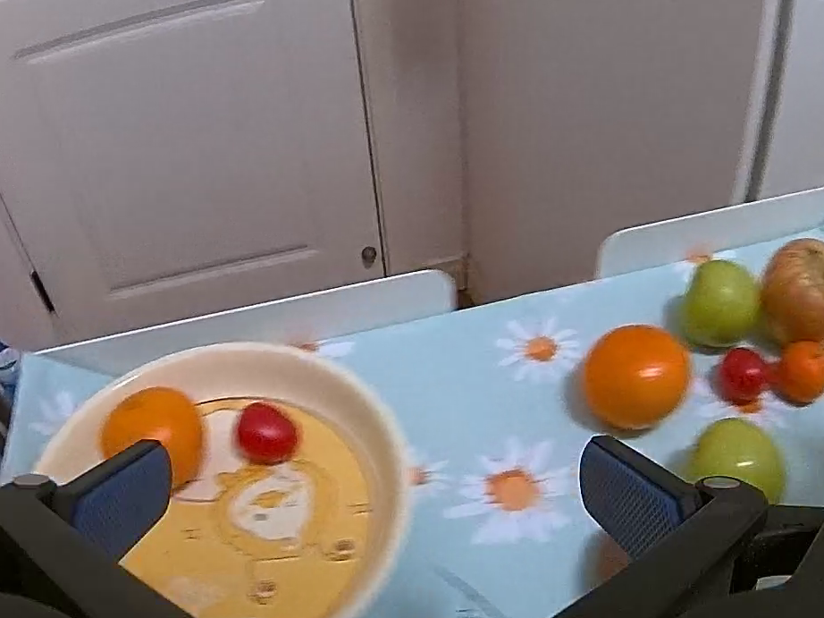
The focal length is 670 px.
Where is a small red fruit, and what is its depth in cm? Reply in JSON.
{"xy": [267, 435], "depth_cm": 33.5}
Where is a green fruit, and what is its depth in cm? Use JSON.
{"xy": [729, 447], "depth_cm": 27.1}
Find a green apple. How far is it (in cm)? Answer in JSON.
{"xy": [724, 298], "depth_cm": 35.6}
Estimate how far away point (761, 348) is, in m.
0.376
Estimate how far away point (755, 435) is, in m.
0.274
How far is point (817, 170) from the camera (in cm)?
52.6
